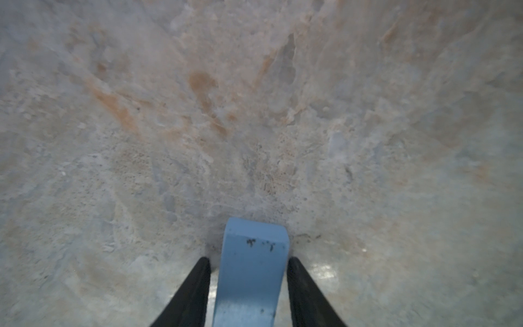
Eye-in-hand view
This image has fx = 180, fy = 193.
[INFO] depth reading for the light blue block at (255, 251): 3.1 inches
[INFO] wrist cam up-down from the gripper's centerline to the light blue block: up: 0.8 inches
